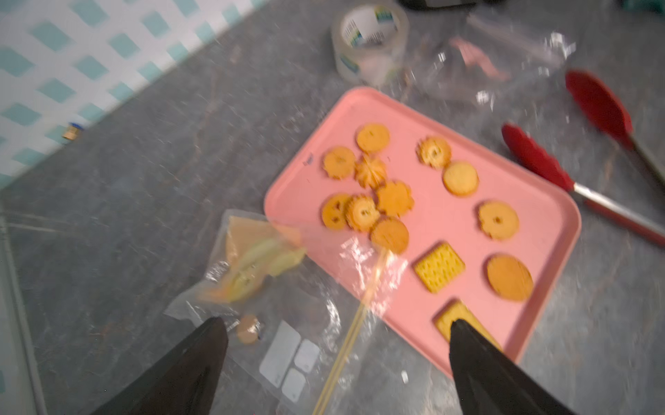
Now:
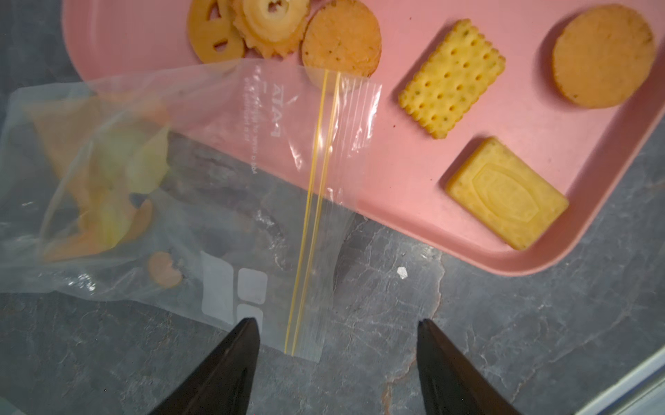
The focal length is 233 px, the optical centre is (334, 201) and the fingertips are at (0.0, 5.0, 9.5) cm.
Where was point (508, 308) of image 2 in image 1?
out of view
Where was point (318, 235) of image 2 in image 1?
[359, 332]
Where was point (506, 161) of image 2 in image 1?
[467, 316]
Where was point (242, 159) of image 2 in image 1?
[331, 275]
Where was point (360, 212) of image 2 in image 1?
[387, 324]
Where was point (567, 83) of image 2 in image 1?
[495, 284]
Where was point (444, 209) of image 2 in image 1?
[433, 335]
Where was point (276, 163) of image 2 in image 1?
[350, 281]
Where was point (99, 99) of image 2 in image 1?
[272, 226]
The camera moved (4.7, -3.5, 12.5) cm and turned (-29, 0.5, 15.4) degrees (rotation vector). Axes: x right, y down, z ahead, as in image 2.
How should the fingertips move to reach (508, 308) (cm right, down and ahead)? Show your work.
In image 1: out of view, so can't triangulate
Estimated depth ≈ 14.9 cm
Right of the camera ≈ 11.2 cm
Down from the camera ≈ 6.5 cm
Offset = (right, down, depth) - fingertips = (11.2, 6.5, 14.9) - (0.0, 5.0, 9.5) = (11.2, 1.5, 5.4) cm
If I closed now, would that point be between the fingertips? no
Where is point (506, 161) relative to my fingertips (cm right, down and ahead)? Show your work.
In image 1: (467, 316)
Lens distortion: small
With the camera's turn undone = (467, 316) rotated by (29, -0.5, -15.4) degrees = (464, 156)
Shift in x = 464 - 506 = -42 px
Pixels from centre = 464 - 334 = 130 px
Depth = (focal length · move right - pixels from centre · move ahead) / shift = (233 · 4.7 - 130 · 12.5) / (-42) = (1095.1 - 1625) / (-42) = -529.9 / (-42) = 12.6 cm
Right of the camera = (x - centre x) · depth / focal length = (506 - 334) · 12.6 / 233 = 9.3 cm
Down from the camera = (y - centre y) · depth / focal length = (161 - 201) · 12.6 / 233 = -2.2 cm
Offset = (right, down, depth) - fingertips = (9.3, -2.2, 12.6) - (0.0, 5.0, 9.5) = (9.3, -7.2, 3.1) cm
If I closed now, would that point be between the fingertips? no
